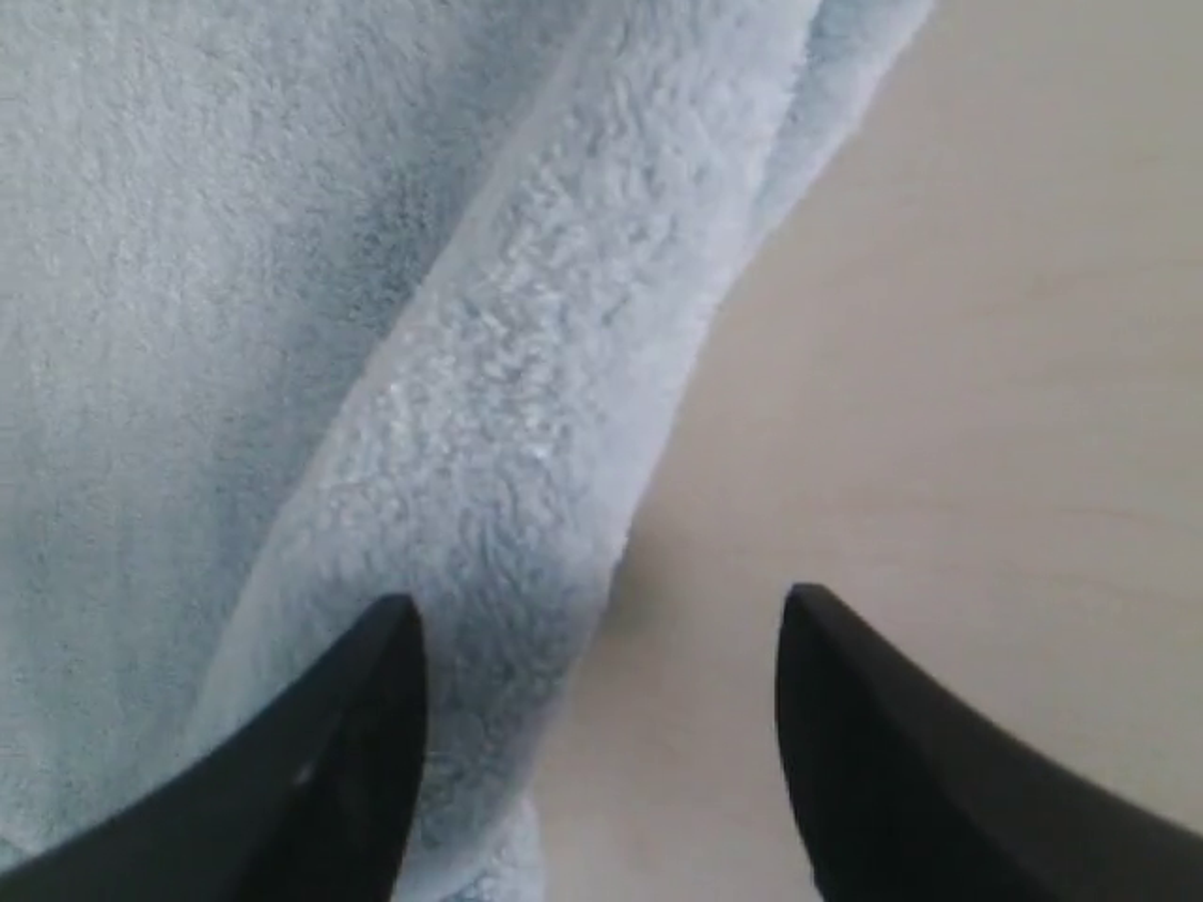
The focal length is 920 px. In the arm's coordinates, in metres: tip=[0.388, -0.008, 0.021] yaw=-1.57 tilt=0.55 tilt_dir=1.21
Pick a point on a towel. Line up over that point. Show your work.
Towel: at (365, 273)
Where the gripper would land: (672, 600)
Gap right in the picture ≈ -0.058 m
Gap up in the picture ≈ 0.047 m
Picture right, in the arm's axes = (cos(yaw), sin(yaw)) = (cos(-1.57), sin(-1.57)) = (0.001, -1.000)
Picture up, in the arm's axes = (-sin(yaw), cos(yaw)) = (1.000, 0.001)
Move = gap right × picture right + gap up × picture up = -0.058 × (0.001, -1.000) + 0.047 × (1.000, 0.001) = (0.047, 0.058) m
Target = tip + move = (0.388, -0.008) + (0.047, 0.058) = (0.435, 0.050) m
Length of the move = √(0.047² + 0.058²) = 0.075 m
Lined up already (within 0.02 m)? 0.075 ≥ 0.02, so no
